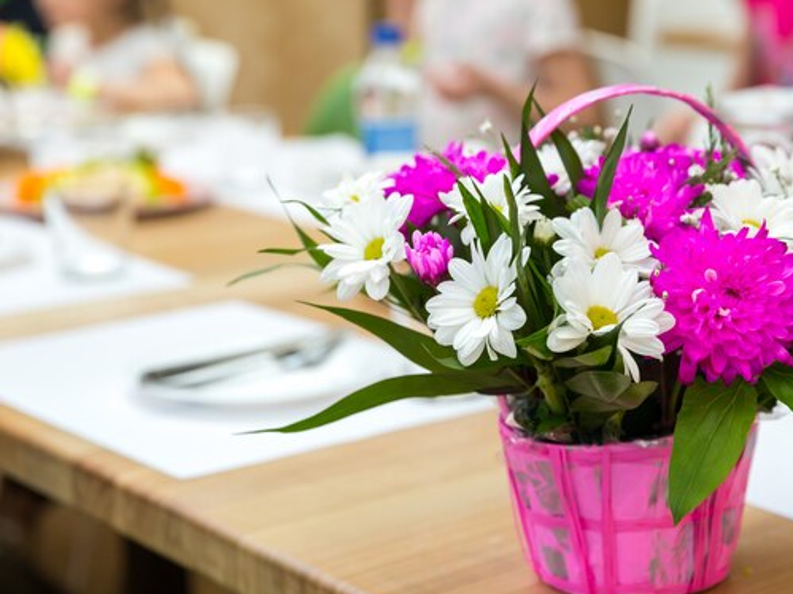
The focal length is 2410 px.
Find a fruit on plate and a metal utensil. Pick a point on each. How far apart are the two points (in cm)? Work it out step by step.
Fruit on plate: at (102, 185), depth ~ 233.1 cm
Metal utensil: at (245, 362), depth ~ 189.3 cm
Gap in the image plane ~ 24.5 cm
Depth gap = 233.1 - 189.3 = 43.8 cm
Total distance = sqrt(gap in the image plane**2 + depth gap**2) = sqrt(24.5**2 + 43.8**2) = 50.2 cm
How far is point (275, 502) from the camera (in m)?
1.644
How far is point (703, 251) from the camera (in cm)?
139.4
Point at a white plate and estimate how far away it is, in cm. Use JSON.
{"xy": [297, 383], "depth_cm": 186.6}
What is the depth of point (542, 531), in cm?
148.7
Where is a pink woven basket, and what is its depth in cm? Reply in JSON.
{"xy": [620, 485], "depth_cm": 145.5}
